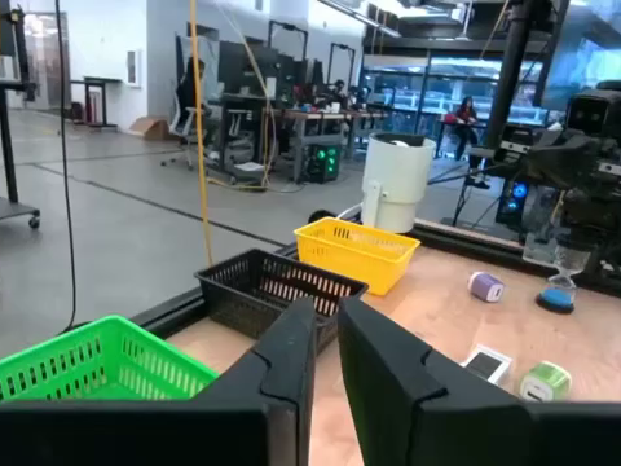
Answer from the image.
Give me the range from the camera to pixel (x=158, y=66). 5.49m
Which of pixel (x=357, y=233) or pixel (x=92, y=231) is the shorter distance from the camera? Pixel (x=357, y=233)
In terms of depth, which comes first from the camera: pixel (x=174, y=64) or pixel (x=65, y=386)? Pixel (x=65, y=386)
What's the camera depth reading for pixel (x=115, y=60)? 5.49m
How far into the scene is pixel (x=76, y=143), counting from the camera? 4.96m
